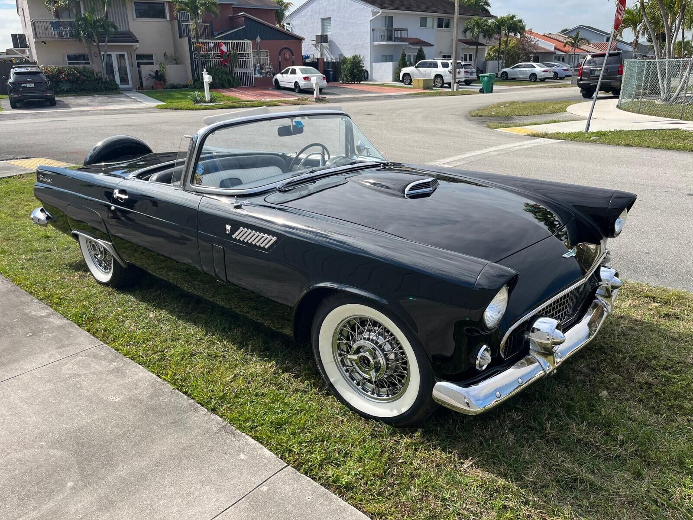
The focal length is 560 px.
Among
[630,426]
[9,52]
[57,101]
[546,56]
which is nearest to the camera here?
[630,426]

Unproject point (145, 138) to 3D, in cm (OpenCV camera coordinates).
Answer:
(-472, -285, 1309)

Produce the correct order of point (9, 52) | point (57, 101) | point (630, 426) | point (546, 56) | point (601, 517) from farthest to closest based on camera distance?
point (546, 56) > point (9, 52) > point (57, 101) > point (630, 426) > point (601, 517)

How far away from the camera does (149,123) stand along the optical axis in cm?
1631

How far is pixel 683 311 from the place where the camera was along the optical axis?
3867 millimetres

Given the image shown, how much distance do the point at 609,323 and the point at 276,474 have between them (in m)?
2.45

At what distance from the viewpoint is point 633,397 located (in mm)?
2955

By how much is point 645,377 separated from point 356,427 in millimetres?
1657

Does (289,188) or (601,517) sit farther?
(289,188)

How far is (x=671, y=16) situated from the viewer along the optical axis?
17891 mm

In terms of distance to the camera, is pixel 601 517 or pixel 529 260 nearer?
pixel 601 517

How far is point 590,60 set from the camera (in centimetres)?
2111

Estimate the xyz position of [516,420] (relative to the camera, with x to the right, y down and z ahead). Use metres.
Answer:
(0.85, 0.81, 2.80)

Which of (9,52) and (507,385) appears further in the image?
(9,52)

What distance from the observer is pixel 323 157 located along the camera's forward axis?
3.79 metres

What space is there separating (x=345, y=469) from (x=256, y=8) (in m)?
42.1

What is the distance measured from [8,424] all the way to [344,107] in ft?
67.2

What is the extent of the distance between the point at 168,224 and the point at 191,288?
450mm

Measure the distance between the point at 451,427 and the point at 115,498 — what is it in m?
1.58

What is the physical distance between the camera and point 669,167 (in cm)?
888

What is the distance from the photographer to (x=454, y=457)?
2578mm

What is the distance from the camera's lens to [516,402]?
9.64ft

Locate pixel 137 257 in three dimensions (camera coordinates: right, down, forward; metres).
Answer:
(-1.52, -0.02, 4.05)
